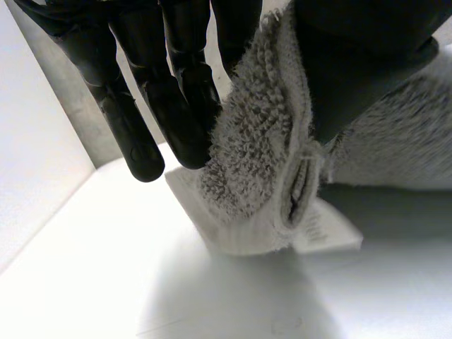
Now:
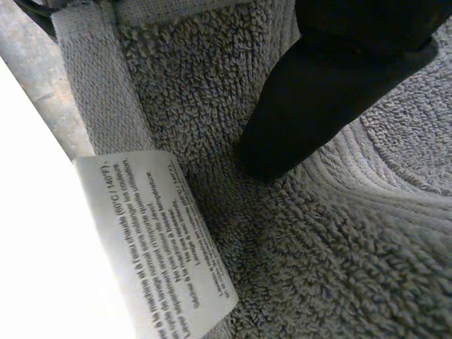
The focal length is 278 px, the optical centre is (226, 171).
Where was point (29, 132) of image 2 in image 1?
[64, 139]
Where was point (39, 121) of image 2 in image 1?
[71, 130]
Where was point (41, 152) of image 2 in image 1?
[72, 155]
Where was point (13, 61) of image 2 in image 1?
[55, 82]
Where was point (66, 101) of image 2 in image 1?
[93, 115]
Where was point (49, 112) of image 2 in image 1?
[79, 123]
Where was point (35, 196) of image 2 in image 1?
[69, 188]
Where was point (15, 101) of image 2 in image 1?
[56, 114]
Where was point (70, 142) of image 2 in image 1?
[93, 147]
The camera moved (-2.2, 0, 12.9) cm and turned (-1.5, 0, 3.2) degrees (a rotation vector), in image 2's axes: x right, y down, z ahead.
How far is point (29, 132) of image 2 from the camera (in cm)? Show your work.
Same point in image 1: (64, 139)
Lens distortion: small
Corrected for the turn = (64, 139) rotated by (1.5, 0, -3.2) degrees = (62, 141)
Shift in x = 62 − 29 = 33 px
Pixels from centre = 62 − 226 = -164 px
Depth = (focal length × move right − pixels from centre × move ahead) ÷ shift = (278 × (-2.2) − (-164) × 12.9) ÷ 33 = (-611.6 − (-2115.6)) ÷ 33 = 1504 ÷ 33 = 45.6 cm
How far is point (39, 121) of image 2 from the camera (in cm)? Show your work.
Same point in image 1: (71, 130)
Lens distortion: small
Corrected for the turn = (71, 130) rotated by (1.5, 0, -3.2) degrees = (68, 131)
Shift in x = 68 − 39 = 29 px
Pixels from centre = 68 − 226 = -158 px
Depth = (focal length × move right − pixels from centre × move ahead) ÷ shift = (278 × (-2.2) − (-158) × 12.9) ÷ 29 = (-611.6 − (-2038.2)) ÷ 29 = 1426.6 ÷ 29 = 49.2 cm
